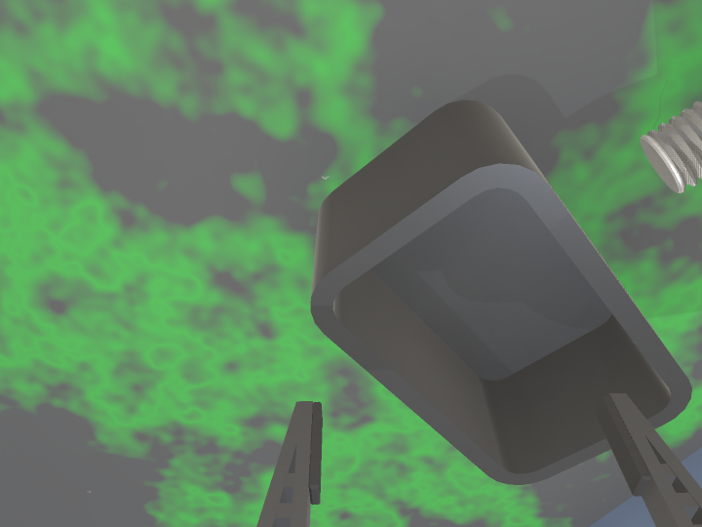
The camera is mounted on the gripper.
In this image, the tray located at 484,300 is behind the spot at pixel 546,37 by roughly 40 millimetres.
The direct distance between the tray located at 484,300 and the spot at pixel 546,37 works out to 77 millimetres.
Along the camera's viewing axis, the spot at pixel 428,107 is 144 millimetres out.
The camera's distance to the spot at pixel 96,476 is greater than its distance to the spot at pixel 266,115 by 82 millimetres.
The spot at pixel 428,107 and the spot at pixel 493,270 are 54 millimetres apart.
The vector from the spot at pixel 9,228 to the spot at pixel 96,476 has a length of 116 millimetres.
Checking the spot at pixel 530,521 against the spot at pixel 9,228, the farther from the camera turns out to be the spot at pixel 530,521.
